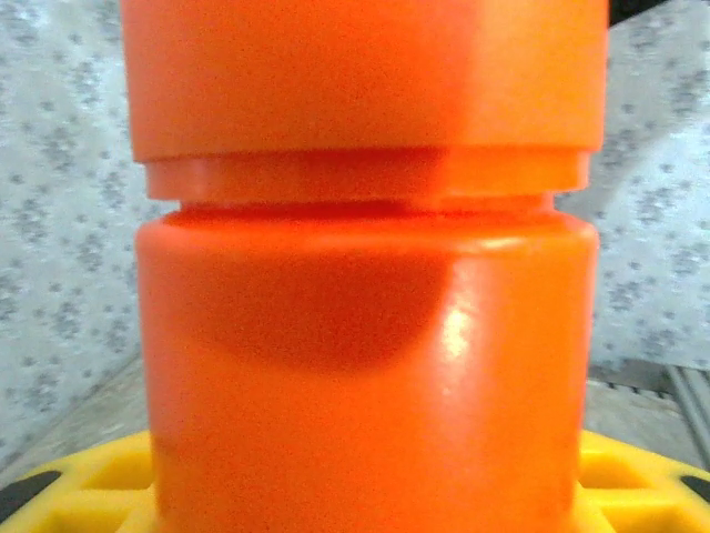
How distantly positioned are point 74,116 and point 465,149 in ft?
1.958

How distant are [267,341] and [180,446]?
0.020 metres

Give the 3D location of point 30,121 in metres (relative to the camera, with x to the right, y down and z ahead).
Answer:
(-0.349, -0.154, 0.456)

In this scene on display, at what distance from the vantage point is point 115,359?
1.998ft

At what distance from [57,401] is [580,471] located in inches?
24.71

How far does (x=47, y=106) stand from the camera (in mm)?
470

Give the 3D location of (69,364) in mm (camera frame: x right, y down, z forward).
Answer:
(-363, 122, 537)

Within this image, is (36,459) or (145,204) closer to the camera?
(36,459)

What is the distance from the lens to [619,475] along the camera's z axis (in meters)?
0.066

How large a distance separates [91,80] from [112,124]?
0.056 meters

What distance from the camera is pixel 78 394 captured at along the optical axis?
1.820 feet

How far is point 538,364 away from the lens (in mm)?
49

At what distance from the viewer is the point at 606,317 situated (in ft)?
1.990

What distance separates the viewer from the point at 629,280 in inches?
22.61

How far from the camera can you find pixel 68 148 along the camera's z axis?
1.638 ft

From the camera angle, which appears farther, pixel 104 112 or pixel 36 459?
pixel 104 112

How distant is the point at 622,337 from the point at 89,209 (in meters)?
0.735

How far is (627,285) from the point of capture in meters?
0.578

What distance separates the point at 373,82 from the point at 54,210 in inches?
22.65

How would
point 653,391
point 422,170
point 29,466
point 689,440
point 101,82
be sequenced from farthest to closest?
point 653,391 → point 101,82 → point 689,440 → point 29,466 → point 422,170

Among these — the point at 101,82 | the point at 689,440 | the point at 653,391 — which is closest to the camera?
the point at 689,440

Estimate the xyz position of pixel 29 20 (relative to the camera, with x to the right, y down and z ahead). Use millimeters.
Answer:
(-339, -253, 442)

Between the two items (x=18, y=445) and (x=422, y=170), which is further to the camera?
(x=18, y=445)
